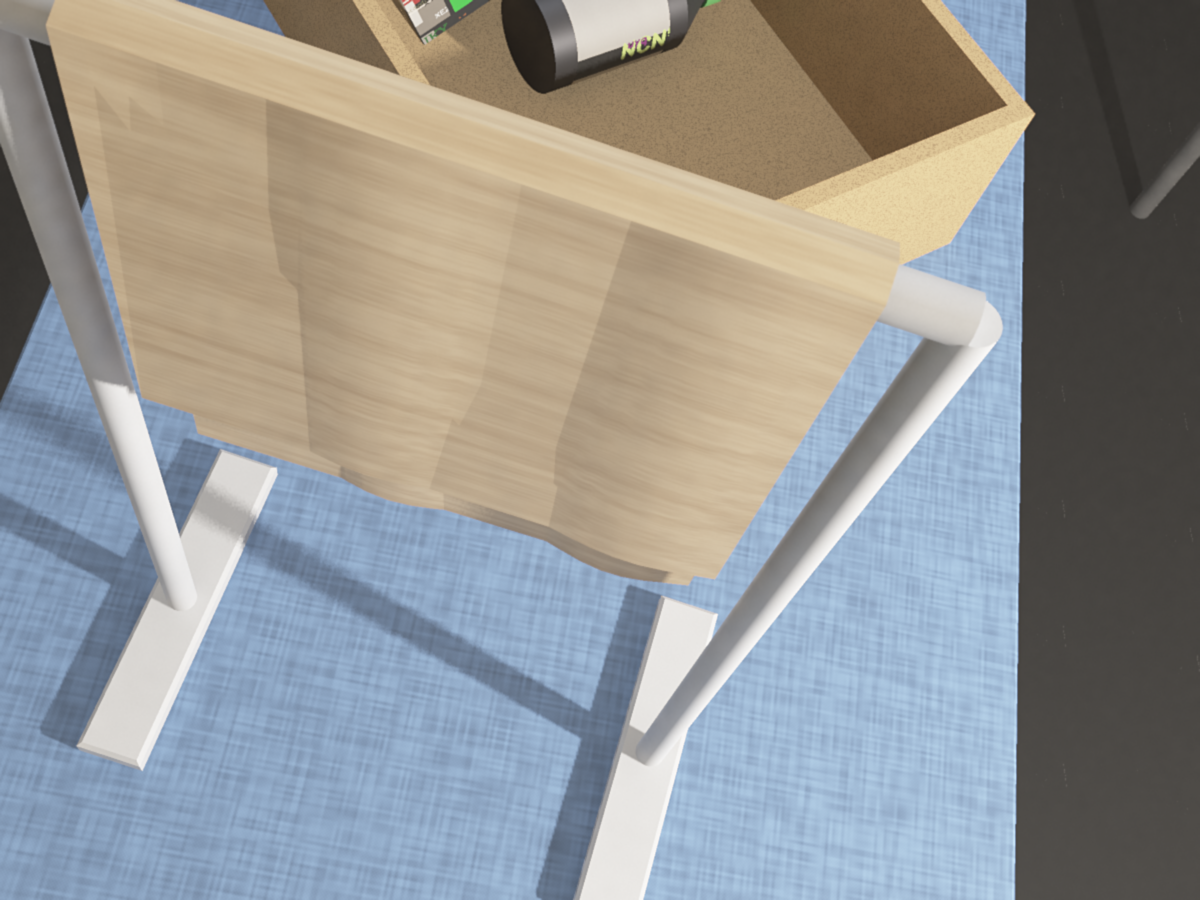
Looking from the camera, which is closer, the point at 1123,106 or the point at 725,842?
the point at 725,842

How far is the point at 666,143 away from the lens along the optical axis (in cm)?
83.5

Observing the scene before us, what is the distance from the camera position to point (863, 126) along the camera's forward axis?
2.783ft

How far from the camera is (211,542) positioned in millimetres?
667

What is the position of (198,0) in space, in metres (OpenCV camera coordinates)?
(-0.245, -0.274, 0.832)

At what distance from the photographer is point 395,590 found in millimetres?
683

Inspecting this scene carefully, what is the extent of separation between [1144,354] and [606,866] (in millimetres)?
1409

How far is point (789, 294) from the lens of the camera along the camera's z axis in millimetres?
304

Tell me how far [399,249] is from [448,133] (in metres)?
0.04

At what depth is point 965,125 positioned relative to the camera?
72.1 centimetres

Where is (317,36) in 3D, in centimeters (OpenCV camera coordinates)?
(-16.0, -23.4, 77.1)

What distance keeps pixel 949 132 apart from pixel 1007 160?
178 mm

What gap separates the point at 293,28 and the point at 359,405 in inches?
19.01

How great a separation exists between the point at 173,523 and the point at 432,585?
6.03 inches

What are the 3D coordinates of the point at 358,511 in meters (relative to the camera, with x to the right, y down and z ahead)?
(-0.124, 0.032, 0.699)

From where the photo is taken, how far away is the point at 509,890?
2.058 ft

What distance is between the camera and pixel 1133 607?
162.7 cm

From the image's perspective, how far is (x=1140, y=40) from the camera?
206.5 cm

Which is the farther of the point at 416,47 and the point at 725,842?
the point at 416,47

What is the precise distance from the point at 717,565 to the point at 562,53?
0.45 metres

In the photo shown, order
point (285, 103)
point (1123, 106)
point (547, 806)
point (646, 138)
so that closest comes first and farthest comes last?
1. point (285, 103)
2. point (547, 806)
3. point (646, 138)
4. point (1123, 106)

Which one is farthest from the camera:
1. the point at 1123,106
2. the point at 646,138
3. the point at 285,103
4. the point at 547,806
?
the point at 1123,106

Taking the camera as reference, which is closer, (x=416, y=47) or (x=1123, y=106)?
(x=416, y=47)
